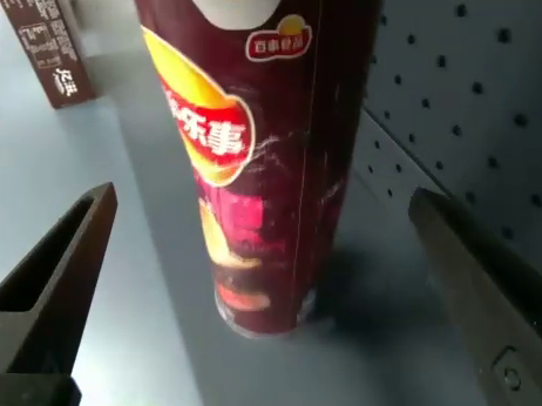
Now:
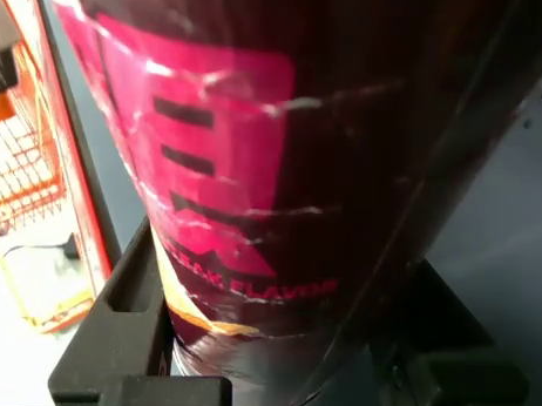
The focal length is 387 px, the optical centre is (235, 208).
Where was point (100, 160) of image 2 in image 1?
[0, 193]
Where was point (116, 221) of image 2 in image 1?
out of view
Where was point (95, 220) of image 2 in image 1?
out of view
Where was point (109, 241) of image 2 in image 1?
out of view
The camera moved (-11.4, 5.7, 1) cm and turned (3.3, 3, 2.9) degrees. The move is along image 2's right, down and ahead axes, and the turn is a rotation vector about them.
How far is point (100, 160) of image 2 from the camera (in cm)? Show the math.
Same point in image 1: (0, 193)
Lens distortion: small
With the camera's turn undone = (0, 193) rotated by (-3.3, -3, -2.9) degrees = (-29, 228)
Parallax in x = -29 − 100 = -129 px
Pixels from centre = -29 − 235 = -264 px
Depth = (focal length × move right − pixels from centre × move ahead) / parallax = (387 × (-11.4) − (-264) × 1) / (-129) = (-4411.8 − (-264)) / (-129) = -4147.8 / (-129) = 32.2 cm
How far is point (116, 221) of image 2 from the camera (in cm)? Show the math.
Same point in image 1: out of view, so can't triangulate
Depth ≈ 27.1 cm
